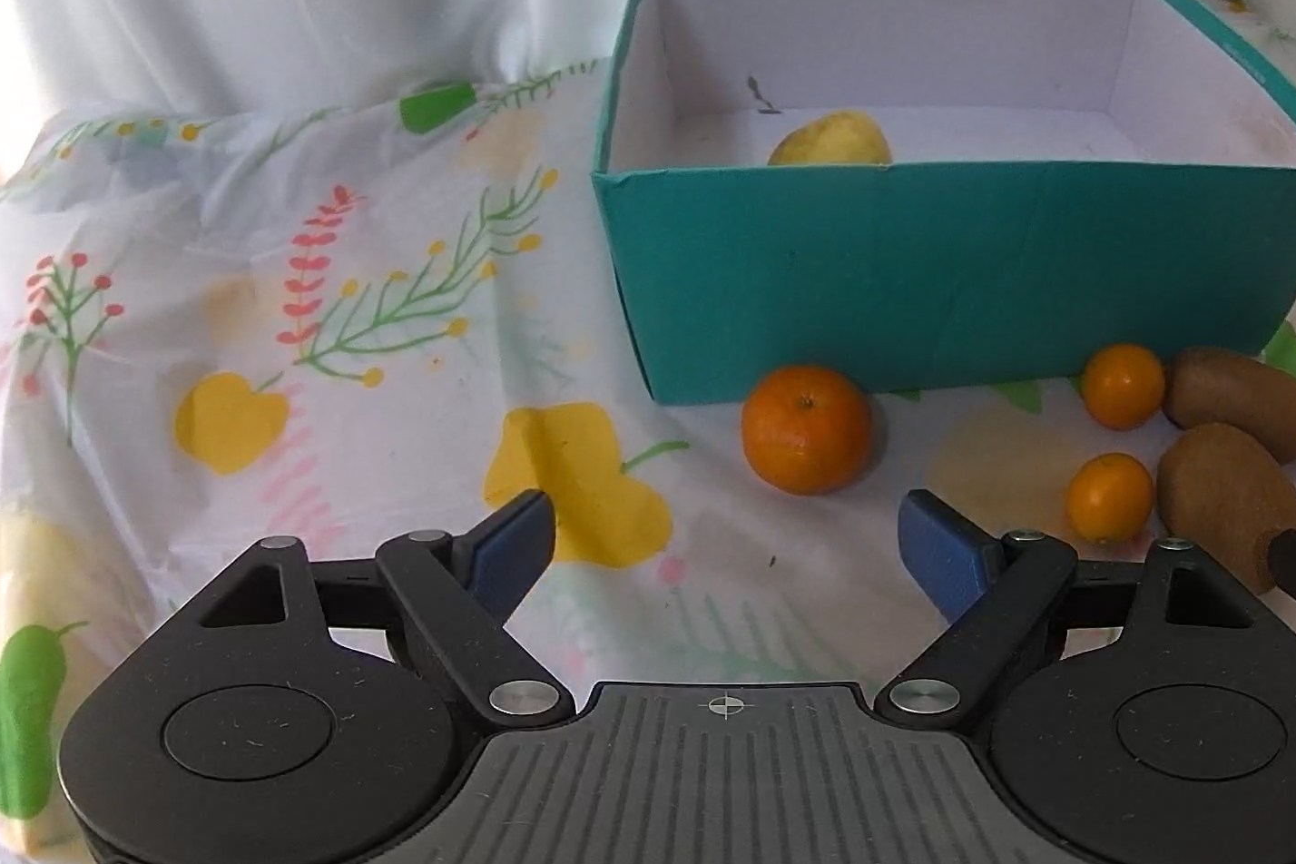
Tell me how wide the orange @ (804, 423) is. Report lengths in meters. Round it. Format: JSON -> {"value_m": 0.04}
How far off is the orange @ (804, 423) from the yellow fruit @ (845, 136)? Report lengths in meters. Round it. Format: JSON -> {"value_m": 0.12}
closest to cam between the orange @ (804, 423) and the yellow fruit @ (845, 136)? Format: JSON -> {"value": "orange"}
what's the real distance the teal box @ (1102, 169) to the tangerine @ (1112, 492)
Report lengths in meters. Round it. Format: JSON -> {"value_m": 0.10}
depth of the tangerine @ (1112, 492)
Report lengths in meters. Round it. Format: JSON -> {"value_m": 0.19}
